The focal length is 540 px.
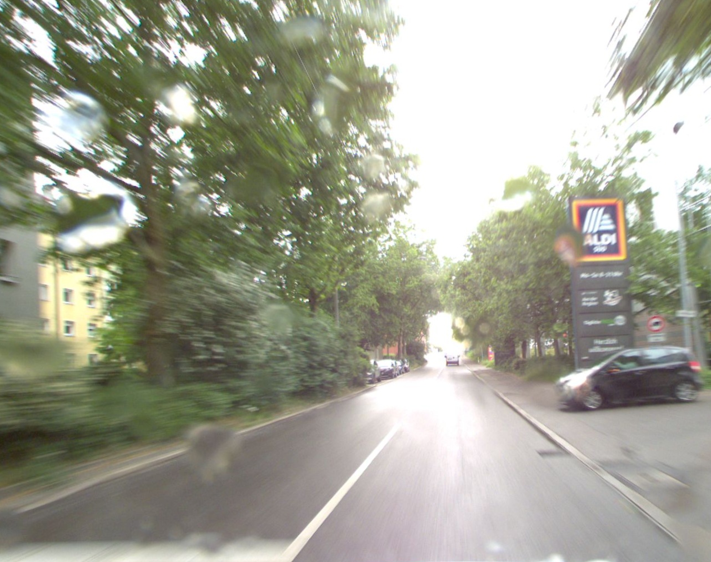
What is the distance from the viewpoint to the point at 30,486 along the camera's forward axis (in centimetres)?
693

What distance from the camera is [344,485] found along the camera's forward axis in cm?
655

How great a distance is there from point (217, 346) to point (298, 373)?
6332mm

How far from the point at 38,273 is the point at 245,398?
14.4m

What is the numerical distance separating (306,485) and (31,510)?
292 cm

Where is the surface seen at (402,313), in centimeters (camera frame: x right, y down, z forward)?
(601, 399, 6541)

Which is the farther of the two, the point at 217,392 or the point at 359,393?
the point at 359,393

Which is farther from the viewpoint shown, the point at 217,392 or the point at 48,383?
the point at 217,392

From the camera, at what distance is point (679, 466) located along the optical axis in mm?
6101

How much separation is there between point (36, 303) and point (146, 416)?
54.6ft

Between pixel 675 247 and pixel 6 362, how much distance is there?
22.9 metres

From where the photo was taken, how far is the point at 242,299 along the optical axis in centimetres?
1293

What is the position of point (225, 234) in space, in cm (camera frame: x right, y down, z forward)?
(-326, -110, 1516)

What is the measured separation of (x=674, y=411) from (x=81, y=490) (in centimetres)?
1131

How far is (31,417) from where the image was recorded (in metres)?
7.48

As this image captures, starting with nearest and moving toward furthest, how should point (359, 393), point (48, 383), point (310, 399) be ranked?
point (48, 383) < point (310, 399) < point (359, 393)

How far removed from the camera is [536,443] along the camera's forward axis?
29.2ft

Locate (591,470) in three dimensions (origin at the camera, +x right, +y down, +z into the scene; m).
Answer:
(3.18, 2.49, 6.59)

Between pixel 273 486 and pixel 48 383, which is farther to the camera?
pixel 48 383

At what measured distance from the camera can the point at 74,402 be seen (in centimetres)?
889

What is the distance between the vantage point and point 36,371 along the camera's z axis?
23.6 ft

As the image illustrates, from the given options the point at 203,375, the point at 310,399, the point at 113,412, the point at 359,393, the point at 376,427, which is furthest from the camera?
the point at 359,393

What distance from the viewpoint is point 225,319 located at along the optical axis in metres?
13.0
